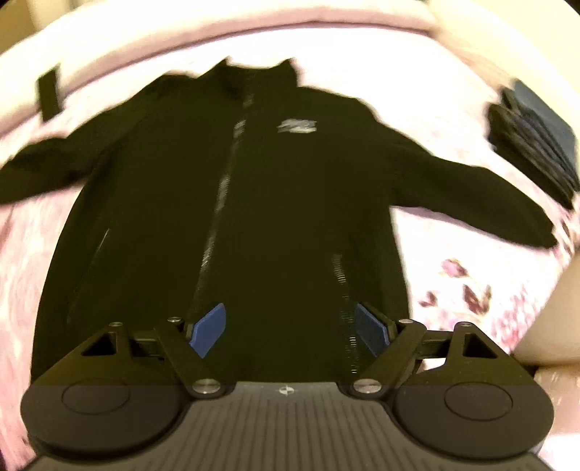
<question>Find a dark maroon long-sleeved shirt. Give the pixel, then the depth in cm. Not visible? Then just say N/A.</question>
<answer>N/A</answer>
